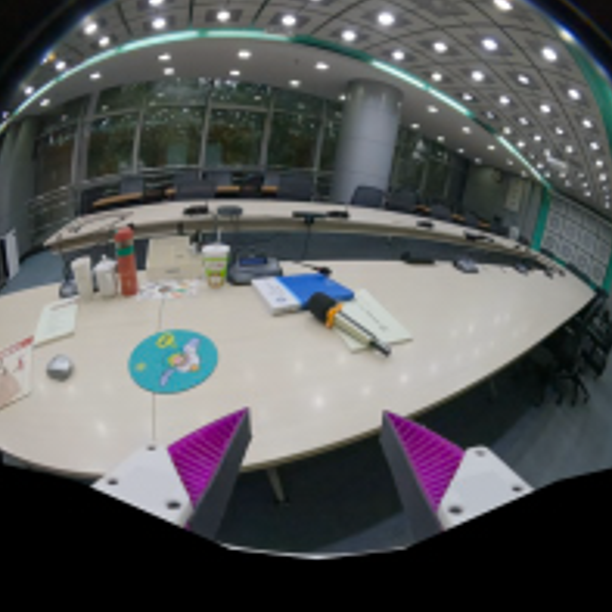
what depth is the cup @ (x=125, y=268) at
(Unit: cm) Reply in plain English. About 72.3 centimetres.
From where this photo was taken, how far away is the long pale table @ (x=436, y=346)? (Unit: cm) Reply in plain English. Roughly 73.8 centimetres from the viewpoint.
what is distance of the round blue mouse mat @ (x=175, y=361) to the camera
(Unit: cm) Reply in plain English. 55.1 centimetres from the camera.
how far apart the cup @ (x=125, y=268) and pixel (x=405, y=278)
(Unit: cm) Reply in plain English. I get 115.6 centimetres.
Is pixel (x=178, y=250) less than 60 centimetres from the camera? no
